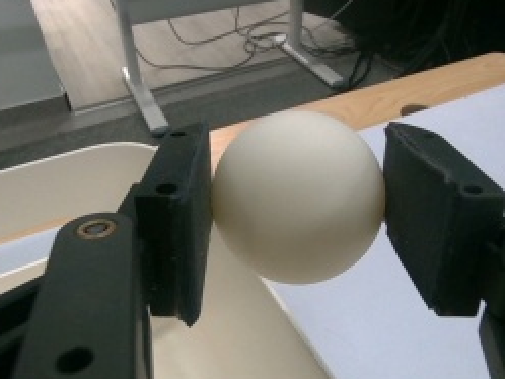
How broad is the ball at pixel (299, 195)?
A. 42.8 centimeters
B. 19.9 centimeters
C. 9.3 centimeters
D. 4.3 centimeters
D

